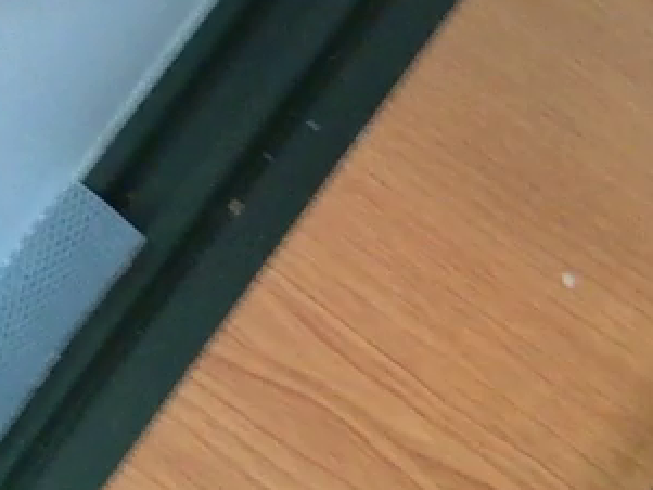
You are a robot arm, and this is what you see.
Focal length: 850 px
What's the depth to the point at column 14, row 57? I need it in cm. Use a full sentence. Along the camera's viewing axis, the point at column 14, row 57 is 22 cm out.
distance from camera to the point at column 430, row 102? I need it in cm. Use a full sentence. The z-distance from the camera to the point at column 430, row 102 is 24 cm.
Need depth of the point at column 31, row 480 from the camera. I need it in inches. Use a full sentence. The distance from the camera to the point at column 31, row 480 is 10 in.
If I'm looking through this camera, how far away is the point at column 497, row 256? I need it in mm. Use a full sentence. The camera is separated from the point at column 497, row 256 by 228 mm.
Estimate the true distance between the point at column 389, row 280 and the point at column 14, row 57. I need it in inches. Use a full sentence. The estimated distance from the point at column 14, row 57 to the point at column 389, row 280 is 4 in.
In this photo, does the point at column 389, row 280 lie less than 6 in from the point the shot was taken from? no
